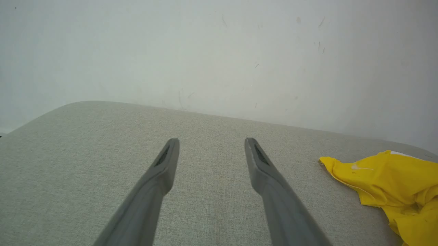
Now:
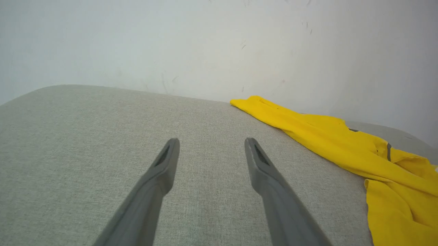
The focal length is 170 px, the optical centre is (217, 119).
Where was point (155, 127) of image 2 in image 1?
hidden
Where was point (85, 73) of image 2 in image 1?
[108, 88]
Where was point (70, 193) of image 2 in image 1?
[86, 197]
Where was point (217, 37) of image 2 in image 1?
[231, 56]
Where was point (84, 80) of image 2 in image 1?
[107, 94]
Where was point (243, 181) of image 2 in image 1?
[252, 197]
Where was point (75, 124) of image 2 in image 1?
[96, 134]
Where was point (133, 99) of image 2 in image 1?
[150, 113]
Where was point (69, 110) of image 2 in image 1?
[92, 120]
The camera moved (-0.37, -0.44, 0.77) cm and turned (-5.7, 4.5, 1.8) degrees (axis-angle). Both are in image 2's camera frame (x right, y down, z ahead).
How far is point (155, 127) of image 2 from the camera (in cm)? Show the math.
In image 1: hidden, so can't triangulate
Estimated depth ≈ 28.2 cm
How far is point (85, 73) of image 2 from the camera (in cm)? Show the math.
In image 1: (108, 88)
Lens distortion: small
Without the rotation = (108, 88) rotated by (5.7, -4.5, -1.8) degrees = (84, 72)
Shift in x = 84 − 85 = -1 px, too small to triangulate
Estimated depth ≈ 54.8 cm
